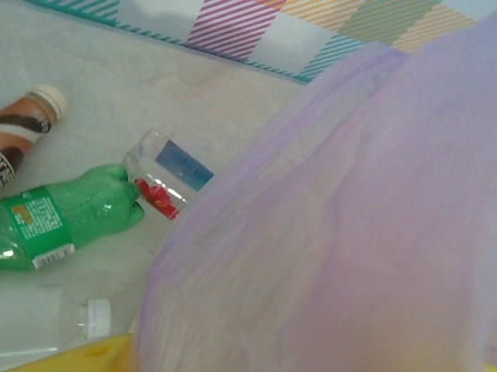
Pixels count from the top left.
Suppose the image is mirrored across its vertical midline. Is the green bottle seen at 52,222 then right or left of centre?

right

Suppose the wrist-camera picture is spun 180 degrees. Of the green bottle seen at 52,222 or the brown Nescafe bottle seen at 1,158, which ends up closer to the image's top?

the green bottle

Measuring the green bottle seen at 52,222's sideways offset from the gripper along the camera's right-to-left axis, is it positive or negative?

positive

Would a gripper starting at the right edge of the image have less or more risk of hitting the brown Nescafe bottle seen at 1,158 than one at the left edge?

less

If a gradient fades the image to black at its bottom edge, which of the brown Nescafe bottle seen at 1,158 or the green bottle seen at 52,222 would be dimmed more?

the green bottle

